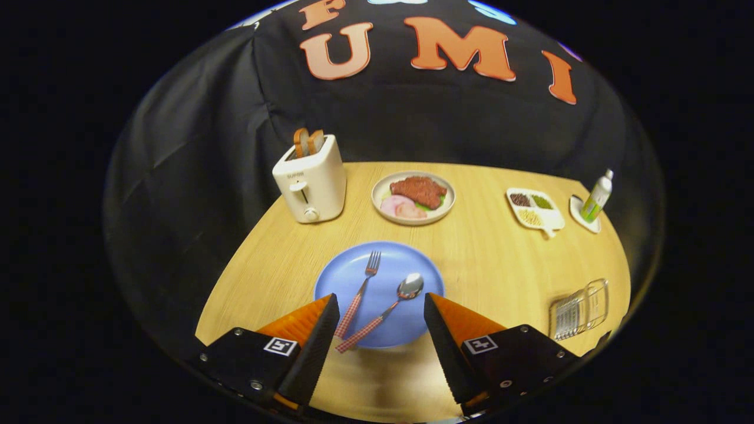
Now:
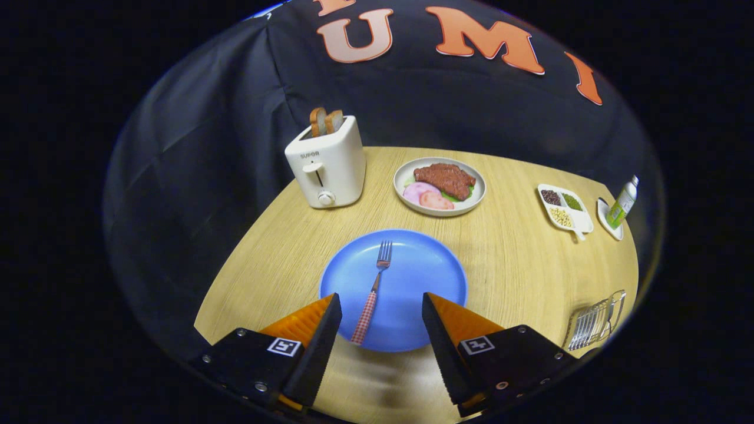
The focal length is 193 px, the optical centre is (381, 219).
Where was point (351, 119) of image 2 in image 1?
[331, 138]
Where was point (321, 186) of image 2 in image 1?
[307, 203]
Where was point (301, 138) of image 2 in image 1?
[286, 158]
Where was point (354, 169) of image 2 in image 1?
[336, 186]
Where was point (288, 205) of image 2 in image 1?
[276, 220]
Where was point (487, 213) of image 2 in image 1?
[457, 219]
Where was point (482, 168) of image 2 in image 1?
[453, 178]
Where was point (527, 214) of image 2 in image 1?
[496, 217]
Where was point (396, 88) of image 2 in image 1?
[372, 104]
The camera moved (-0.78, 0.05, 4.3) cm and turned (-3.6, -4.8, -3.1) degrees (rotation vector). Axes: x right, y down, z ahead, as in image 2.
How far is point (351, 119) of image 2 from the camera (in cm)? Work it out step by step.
Same point in image 1: (331, 138)
Lens distortion: too large to triangulate
Depth ~ 39.3 cm
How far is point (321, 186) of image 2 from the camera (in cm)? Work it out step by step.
Same point in image 1: (307, 203)
Lens distortion: small
Corrected for the turn = (307, 203) rotated by (3.6, 4.8, 3.1) degrees = (326, 188)
Parallax in x = 326 - 321 = 5 px, too small to triangulate
Depth ~ 35.5 cm
